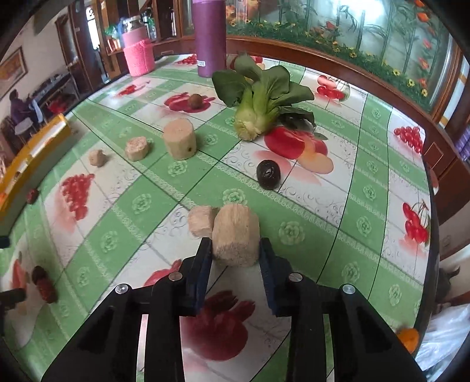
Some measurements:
Which direction in the image, down or up, should the pink-sleeved jar be moved toward the dark round fruit near (268, 174)?

down

Vertically in the frame, which direction is the smaller chunk from the pink-sleeved jar: down or up?

down

The smaller chunk stays put while the pink-sleeved jar is moved to it. Is that move closer to the camera or farther from the camera?

closer

Toward the dark round fruit near (268, 174): must the pink-sleeved jar shift left or right in the frame?

right

